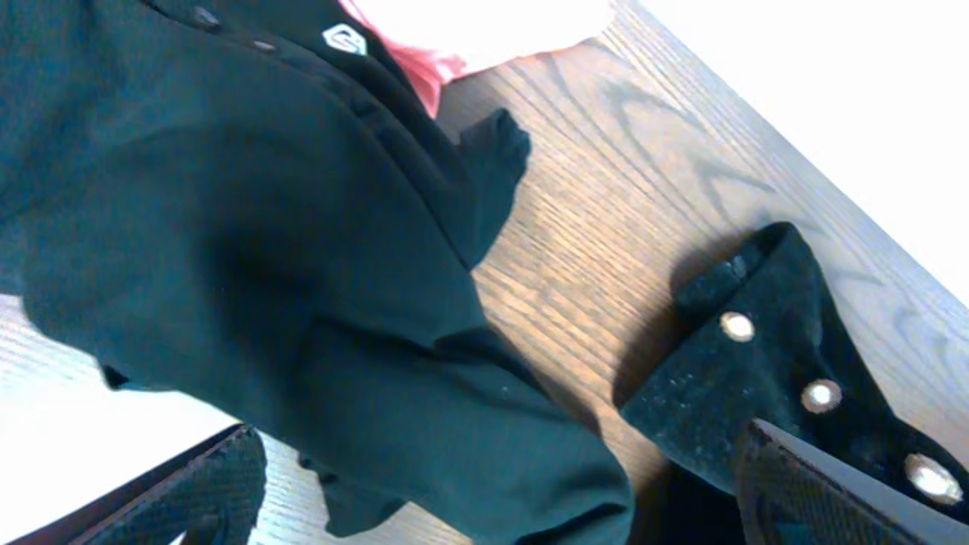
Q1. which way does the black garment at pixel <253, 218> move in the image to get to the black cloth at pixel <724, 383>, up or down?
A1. Down

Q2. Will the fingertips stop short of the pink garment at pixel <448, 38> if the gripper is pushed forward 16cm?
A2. Yes

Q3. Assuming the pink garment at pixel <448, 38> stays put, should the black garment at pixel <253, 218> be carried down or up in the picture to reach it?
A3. Up

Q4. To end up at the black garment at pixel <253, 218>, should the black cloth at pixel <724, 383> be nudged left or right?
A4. Left

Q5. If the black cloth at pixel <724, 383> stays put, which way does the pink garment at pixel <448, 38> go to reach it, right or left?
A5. Right

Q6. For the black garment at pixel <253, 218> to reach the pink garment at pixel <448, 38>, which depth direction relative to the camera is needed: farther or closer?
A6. Farther

